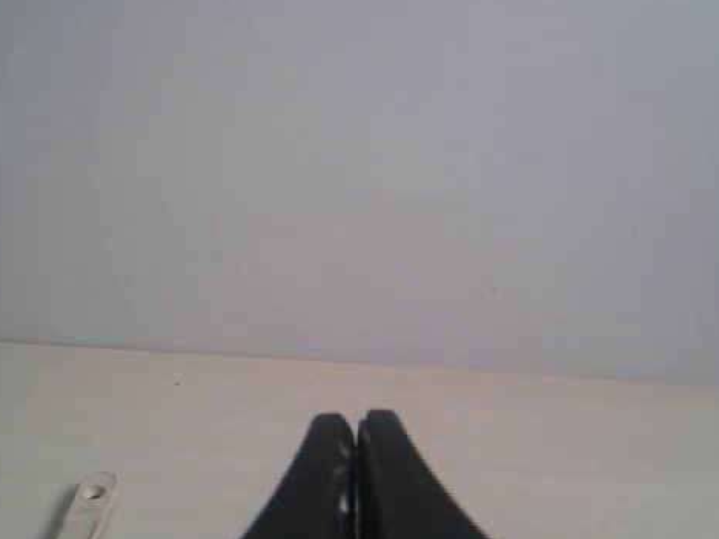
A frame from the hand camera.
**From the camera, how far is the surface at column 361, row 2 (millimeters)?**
590

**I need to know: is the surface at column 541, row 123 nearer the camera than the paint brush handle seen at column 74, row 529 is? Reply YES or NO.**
NO

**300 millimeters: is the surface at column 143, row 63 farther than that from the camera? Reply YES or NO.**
YES

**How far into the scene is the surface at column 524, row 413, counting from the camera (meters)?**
0.637

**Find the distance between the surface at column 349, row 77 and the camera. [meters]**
0.613

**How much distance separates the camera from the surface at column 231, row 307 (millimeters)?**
687

